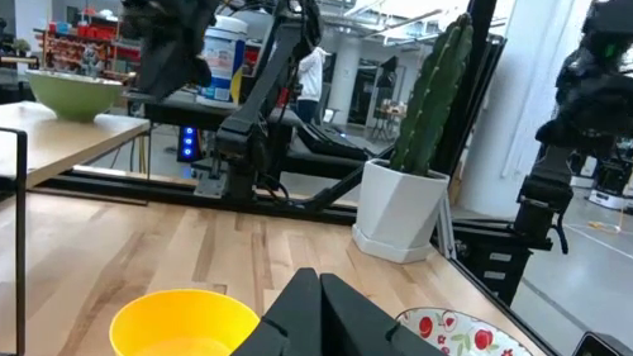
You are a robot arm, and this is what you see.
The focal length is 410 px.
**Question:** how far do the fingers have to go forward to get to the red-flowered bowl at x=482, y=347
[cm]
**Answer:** About 22.4 cm

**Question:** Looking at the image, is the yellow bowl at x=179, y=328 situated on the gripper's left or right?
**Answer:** Left

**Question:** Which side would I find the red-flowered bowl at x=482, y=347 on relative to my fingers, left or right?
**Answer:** Right

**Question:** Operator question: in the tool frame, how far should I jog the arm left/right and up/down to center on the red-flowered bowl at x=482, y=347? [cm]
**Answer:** 17.5 cm right, then 19.1 cm down

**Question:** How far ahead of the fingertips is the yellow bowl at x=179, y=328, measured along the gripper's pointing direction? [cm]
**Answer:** About 24.6 cm

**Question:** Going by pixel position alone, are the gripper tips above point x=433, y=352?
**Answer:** Yes

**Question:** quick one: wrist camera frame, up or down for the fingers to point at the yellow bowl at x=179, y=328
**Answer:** Down

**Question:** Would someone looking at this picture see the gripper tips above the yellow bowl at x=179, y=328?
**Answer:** Yes

